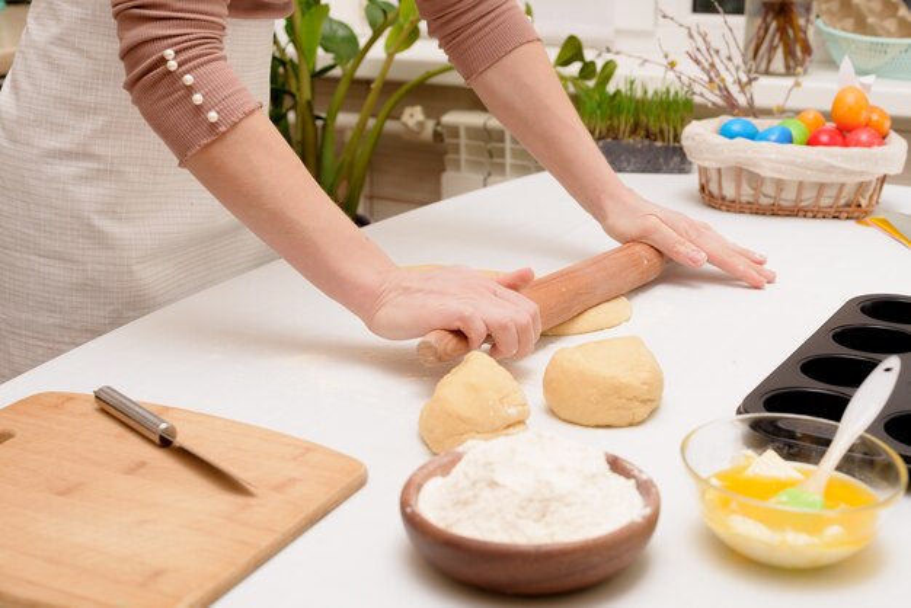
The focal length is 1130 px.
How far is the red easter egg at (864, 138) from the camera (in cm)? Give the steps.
Opposite edges: (845, 138), (884, 138)
Actual span across the view ≈ 5.5 cm
Apparent span = 884 - 845 = 39 px
Distance = focal length * actual span / apparent span = 1130 * 5.5 / 39 = 159.4 cm
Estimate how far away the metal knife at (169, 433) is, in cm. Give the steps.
Opposite edges: (94, 390), (254, 491)
Actual span across the view ≈ 15.2 cm
Apparent span = sqrt((254 - 94)^2 + (491 - 390)^2) = 189 px
Distance = focal length * actual span / apparent span = 1130 * 15.2 / 189 = 90.9 cm
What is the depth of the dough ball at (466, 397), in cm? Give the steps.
Opposite edges: (418, 429), (525, 394)
Actual span across the view ≈ 9.0 cm
Apparent span = sqrt((525 - 418)^2 + (429 - 394)^2) = 113 px
Distance = focal length * actual span / apparent span = 1130 * 9.0 / 113 = 90.0 cm
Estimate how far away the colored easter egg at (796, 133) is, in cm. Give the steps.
Opposite edges: (787, 118), (805, 145)
Actual span across the view ≈ 4.6 cm
Apparent span = sqrt((805 - 787)^2 + (145 - 118)^2) = 32 px
Distance = focal length * actual span / apparent span = 1130 * 4.6 / 32 = 162.4 cm
